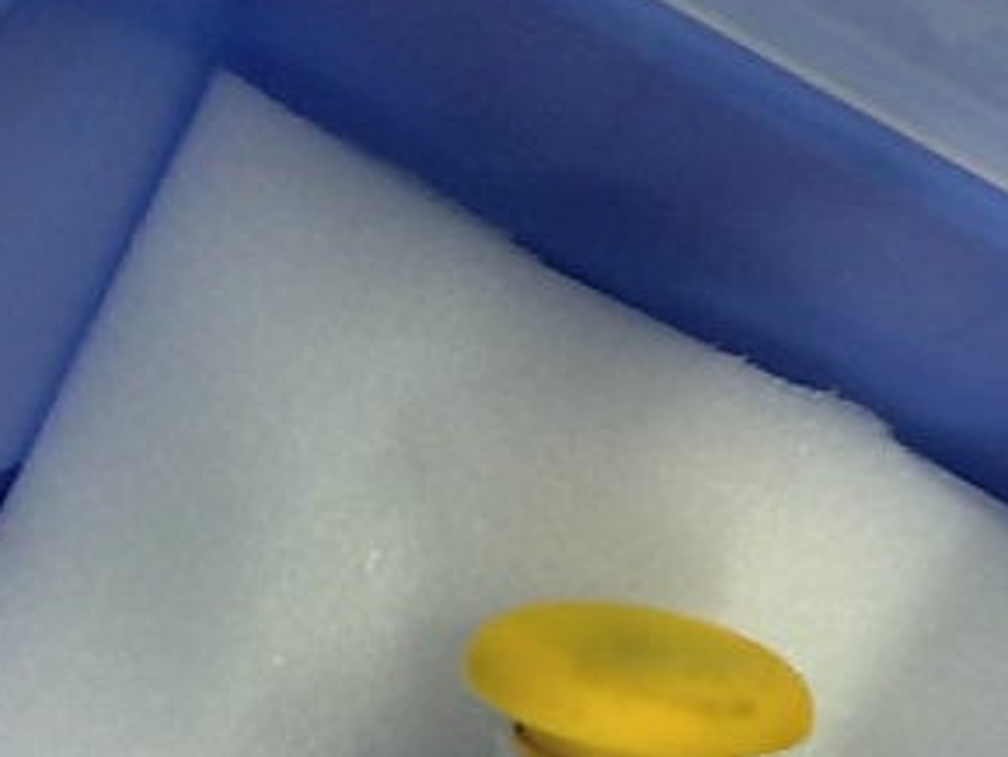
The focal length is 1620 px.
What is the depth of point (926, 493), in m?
0.200
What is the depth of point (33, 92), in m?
0.131
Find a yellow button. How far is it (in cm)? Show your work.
Pixel: (643, 702)
Edge pixels: (469, 662), (802, 739)
Span in pixels = sqrt((802 - 469)**2 + (739 - 662)**2) = 342 px
Real span ~ 3.7 cm
Depth = focal length * real span / span in pixels = 1620 * 3.7 / 342 = 17.5 cm
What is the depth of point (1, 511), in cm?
19.4
